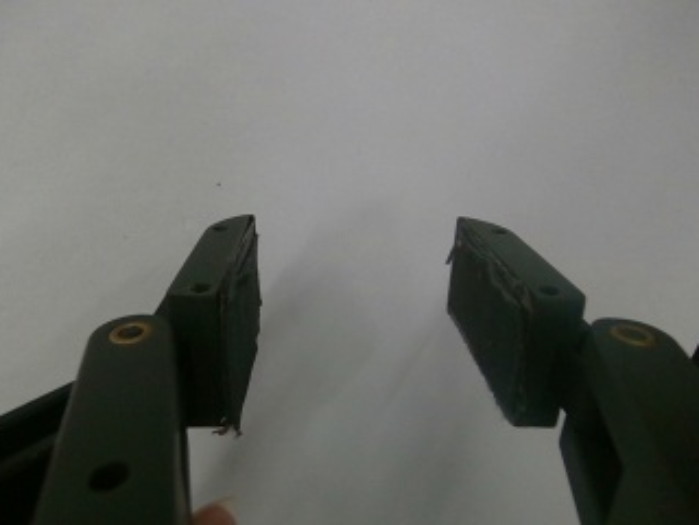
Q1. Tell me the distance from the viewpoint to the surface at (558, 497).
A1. 0.126 m

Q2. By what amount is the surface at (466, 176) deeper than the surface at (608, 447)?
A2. 0.076 m

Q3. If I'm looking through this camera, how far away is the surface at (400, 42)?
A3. 0.152 m

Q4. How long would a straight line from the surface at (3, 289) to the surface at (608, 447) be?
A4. 0.141 m

